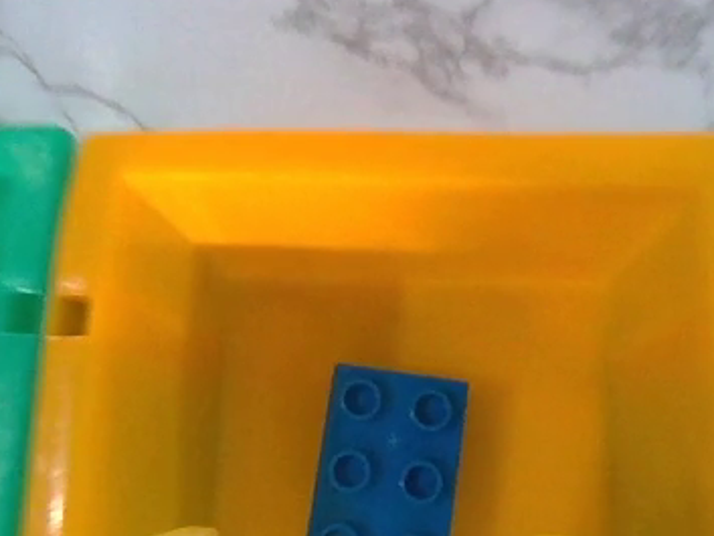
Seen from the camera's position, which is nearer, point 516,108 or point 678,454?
point 678,454

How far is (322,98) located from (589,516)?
0.429 ft

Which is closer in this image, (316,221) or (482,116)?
(316,221)

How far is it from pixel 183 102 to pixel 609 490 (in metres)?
0.154

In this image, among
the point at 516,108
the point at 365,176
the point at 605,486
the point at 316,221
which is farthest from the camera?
the point at 516,108

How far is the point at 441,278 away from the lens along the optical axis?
0.205 meters

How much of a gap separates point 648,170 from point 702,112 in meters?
0.093

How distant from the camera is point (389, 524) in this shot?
172 mm

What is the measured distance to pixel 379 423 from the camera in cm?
17.9

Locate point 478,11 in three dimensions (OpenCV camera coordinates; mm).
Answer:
(34, -73, 224)

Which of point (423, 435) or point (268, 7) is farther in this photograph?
point (268, 7)

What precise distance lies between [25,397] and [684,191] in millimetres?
117

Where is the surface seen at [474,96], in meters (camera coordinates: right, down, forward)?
(0.032, -0.048, 0.220)

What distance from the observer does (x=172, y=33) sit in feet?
0.760

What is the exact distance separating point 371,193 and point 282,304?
7.1 cm

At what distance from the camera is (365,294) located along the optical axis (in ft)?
0.682

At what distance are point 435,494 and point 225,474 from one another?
59 millimetres

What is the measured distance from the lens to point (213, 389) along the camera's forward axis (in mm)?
199

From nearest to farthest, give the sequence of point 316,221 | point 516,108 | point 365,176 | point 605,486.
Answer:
1. point 365,176
2. point 316,221
3. point 605,486
4. point 516,108

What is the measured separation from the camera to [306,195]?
0.148 meters

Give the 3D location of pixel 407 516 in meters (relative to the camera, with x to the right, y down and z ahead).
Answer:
(0.011, 0.054, 0.173)

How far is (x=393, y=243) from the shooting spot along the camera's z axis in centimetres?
17.6

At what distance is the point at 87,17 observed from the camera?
0.235 meters
